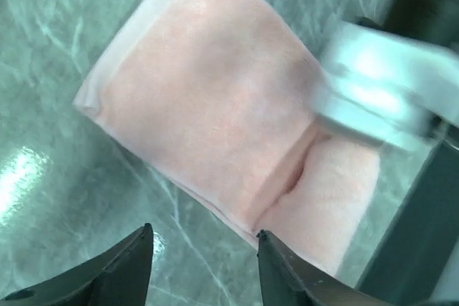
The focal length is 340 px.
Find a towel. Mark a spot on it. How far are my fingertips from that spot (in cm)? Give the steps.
Where the fingertips would meet: at (205, 236), depth ≈ 14.9 cm
Towel: at (204, 82), depth ≈ 28.1 cm
Ahead = object depth − fingertip depth = 28.1 − 14.9 = 13.2 cm
Right of the fingertips ≈ -0.6 cm
Down from the fingertips ≈ -11.3 cm
Distance = √(ahead² + right² + down²) = √(13.2² + (-0.6)² + (-11.3)²) = 17.4 cm
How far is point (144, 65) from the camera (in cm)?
26.1
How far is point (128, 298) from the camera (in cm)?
11.0
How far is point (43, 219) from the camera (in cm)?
24.0
